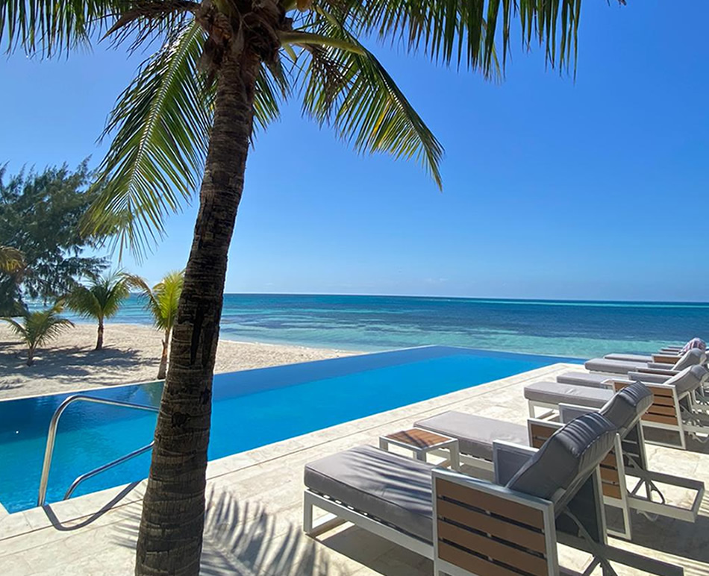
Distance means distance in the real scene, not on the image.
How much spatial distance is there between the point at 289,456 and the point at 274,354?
31.3 ft

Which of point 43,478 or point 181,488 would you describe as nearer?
point 181,488

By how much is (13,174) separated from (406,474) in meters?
20.1

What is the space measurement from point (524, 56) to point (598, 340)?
26.6 meters

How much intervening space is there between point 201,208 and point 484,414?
4979mm

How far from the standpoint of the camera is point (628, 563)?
179cm

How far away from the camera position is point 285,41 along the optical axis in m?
2.12

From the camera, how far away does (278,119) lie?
3.85m

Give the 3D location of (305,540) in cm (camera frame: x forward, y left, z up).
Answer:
(251, 31, -161)

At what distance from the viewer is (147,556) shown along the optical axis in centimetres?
149

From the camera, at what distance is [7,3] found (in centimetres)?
200

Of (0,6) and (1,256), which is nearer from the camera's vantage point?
(0,6)

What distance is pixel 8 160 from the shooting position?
52.5ft

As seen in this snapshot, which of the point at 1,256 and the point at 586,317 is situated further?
the point at 586,317

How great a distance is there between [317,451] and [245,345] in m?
12.2

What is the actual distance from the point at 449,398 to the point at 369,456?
389cm

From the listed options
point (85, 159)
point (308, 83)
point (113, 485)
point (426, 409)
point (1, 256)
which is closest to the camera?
point (308, 83)

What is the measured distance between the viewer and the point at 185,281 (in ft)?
5.09

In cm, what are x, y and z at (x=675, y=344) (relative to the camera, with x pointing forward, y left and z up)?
(2202, -1792, -314)

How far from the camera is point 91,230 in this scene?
324 centimetres

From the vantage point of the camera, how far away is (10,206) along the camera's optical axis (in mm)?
15234

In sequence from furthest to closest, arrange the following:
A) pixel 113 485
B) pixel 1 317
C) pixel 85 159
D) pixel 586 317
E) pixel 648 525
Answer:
1. pixel 586 317
2. pixel 85 159
3. pixel 1 317
4. pixel 113 485
5. pixel 648 525

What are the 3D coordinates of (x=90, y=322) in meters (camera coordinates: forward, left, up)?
(35.97, 24.04, -3.16)
